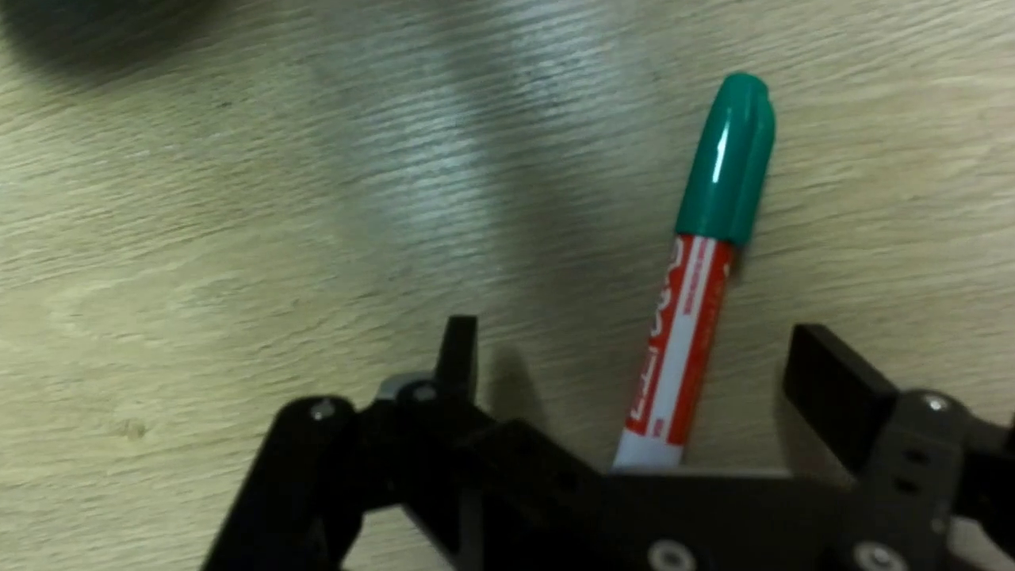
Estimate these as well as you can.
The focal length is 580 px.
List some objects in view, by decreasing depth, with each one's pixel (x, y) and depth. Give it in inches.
- dark round object: [102, 33]; 8.1 in
- green and red marker: [715, 219]; 6.6 in

